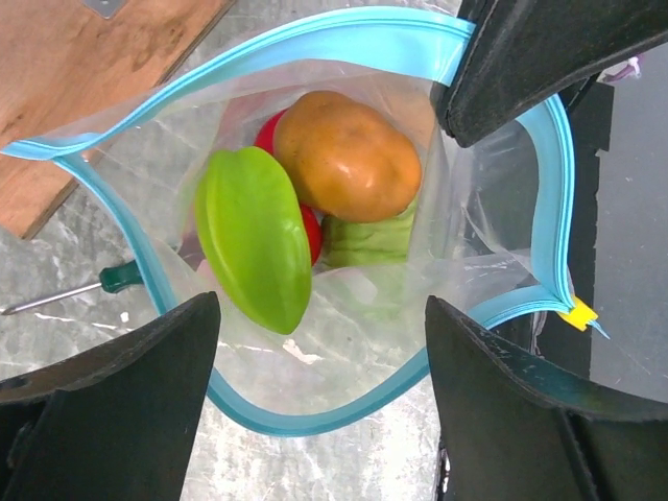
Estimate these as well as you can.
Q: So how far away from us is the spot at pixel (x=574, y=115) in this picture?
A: Somewhere near 40.5 cm.
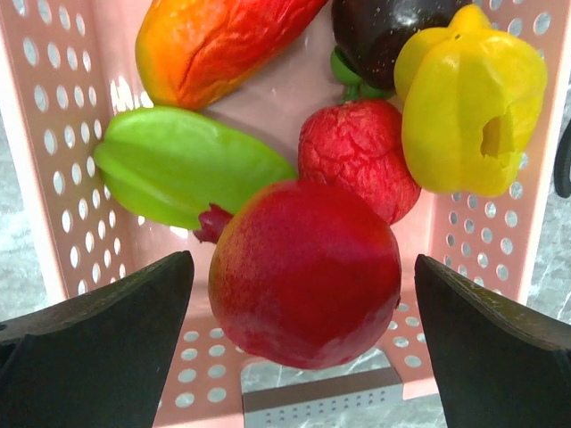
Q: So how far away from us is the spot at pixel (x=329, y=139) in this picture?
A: Somewhere near 17.3 cm.
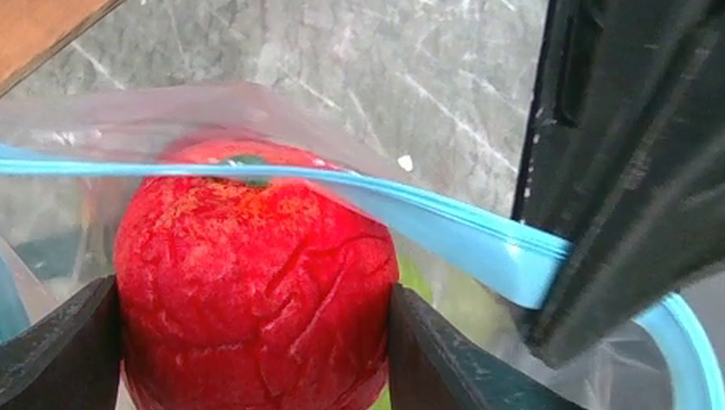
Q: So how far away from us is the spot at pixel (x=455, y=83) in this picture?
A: Somewhere near 45.0 cm.
